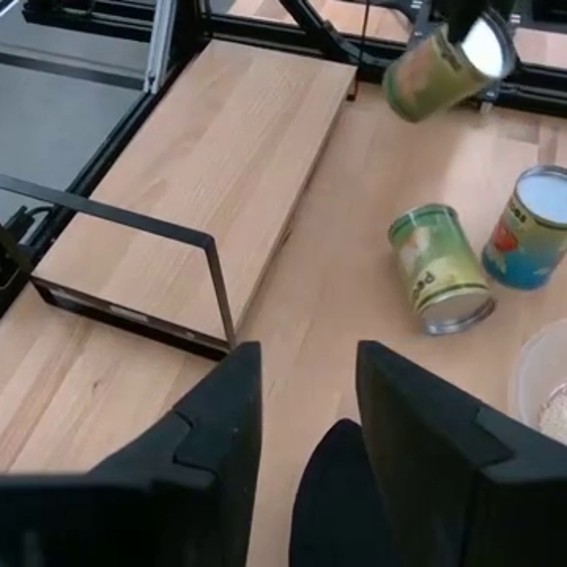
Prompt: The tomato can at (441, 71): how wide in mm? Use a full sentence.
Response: From the image, the width of the tomato can at (441, 71) is estimated at 63 mm.

